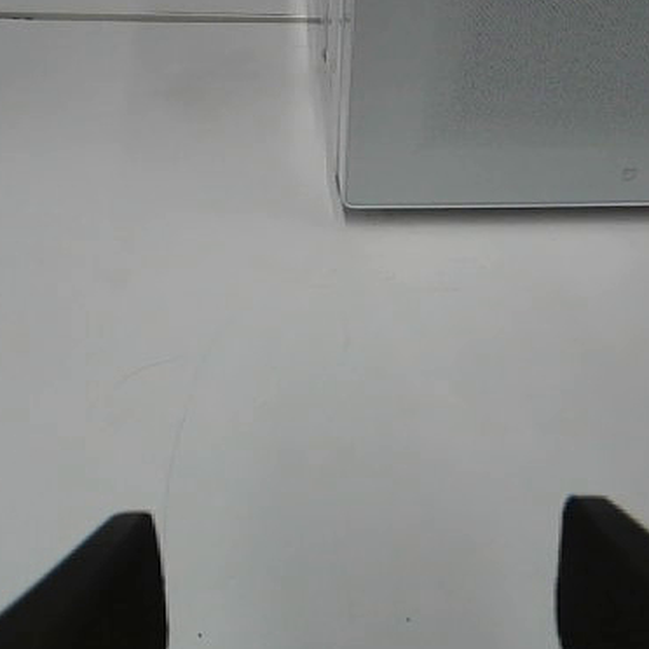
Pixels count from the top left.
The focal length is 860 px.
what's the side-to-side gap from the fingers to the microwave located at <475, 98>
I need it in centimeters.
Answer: 6.7 cm right or so.
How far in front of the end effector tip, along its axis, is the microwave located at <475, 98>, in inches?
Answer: Something like 15.1 in.
